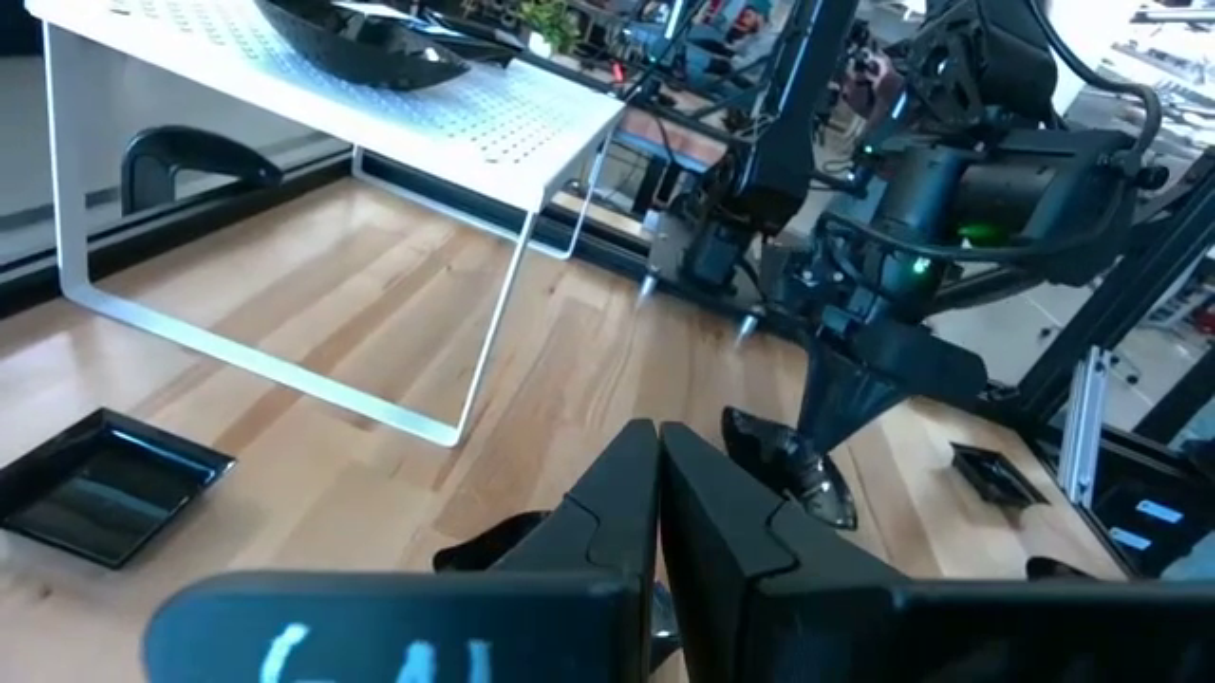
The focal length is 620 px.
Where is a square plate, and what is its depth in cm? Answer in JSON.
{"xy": [103, 484], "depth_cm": 24.4}
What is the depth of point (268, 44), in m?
0.303
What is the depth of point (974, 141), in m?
0.339
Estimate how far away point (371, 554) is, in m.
0.266
